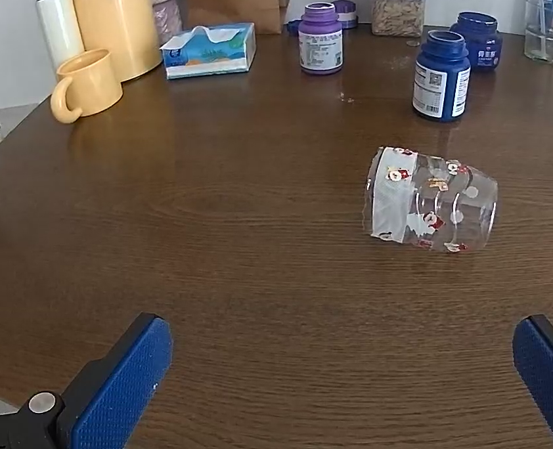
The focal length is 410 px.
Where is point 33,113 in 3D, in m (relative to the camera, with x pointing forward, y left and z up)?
(0.606, 0.439, 0.184)

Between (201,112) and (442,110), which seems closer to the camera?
(442,110)

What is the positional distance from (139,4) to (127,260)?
1.542 feet

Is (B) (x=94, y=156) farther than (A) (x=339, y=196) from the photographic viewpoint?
Yes

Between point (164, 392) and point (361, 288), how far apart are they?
15.6cm

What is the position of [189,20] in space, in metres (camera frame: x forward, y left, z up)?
(0.763, 0.197, 0.421)

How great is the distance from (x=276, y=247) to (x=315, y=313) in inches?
2.77

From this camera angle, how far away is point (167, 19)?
0.736 metres

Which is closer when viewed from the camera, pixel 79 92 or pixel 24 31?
pixel 79 92

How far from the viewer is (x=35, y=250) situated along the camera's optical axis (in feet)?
1.155

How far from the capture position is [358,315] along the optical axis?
0.882ft

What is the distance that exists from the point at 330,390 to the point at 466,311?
0.110 metres

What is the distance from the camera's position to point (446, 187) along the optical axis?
261mm

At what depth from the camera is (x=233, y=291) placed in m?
0.298

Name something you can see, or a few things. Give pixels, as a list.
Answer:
- clear cup [431,209]

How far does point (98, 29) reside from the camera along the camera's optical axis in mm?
557

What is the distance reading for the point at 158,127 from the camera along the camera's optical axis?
0.494 metres

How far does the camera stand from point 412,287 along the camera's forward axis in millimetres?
279
